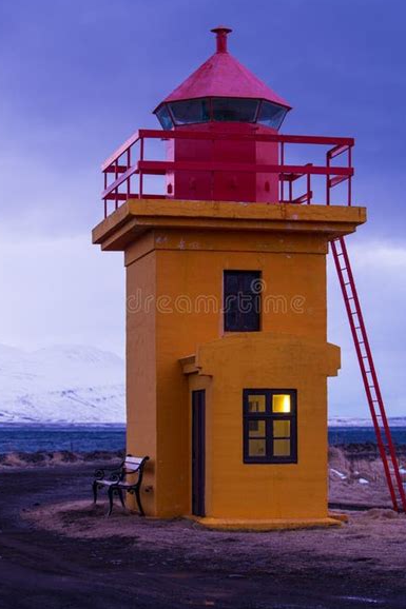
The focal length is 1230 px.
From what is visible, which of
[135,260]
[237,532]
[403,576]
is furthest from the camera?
[135,260]

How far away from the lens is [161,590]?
1268cm

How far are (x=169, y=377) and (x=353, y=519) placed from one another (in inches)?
149

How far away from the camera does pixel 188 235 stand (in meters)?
20.1

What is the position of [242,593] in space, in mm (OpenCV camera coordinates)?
(396, 2935, 12471)

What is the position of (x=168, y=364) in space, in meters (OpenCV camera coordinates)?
(-0.57, 0.98, 20.14)

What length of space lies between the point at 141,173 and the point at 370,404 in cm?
550

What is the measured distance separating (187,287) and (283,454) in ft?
10.5

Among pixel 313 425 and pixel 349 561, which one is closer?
pixel 349 561

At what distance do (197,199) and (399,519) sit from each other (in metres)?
6.15

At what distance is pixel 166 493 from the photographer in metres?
20.1

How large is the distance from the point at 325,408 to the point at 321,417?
0.20 meters

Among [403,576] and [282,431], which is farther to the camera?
[282,431]

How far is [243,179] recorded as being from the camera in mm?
20494

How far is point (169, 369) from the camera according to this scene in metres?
20.2

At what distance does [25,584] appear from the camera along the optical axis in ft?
43.5

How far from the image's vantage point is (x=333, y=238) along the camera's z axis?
69.2 ft

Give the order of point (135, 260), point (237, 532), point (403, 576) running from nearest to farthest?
point (403, 576) < point (237, 532) < point (135, 260)

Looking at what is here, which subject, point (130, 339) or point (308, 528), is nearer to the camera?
point (308, 528)

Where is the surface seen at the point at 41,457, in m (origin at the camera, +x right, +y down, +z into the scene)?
(-6.50, 6.18, 49.61)

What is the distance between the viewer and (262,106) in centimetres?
2045

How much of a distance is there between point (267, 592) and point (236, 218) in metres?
8.40

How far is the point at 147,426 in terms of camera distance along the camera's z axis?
68.5 feet
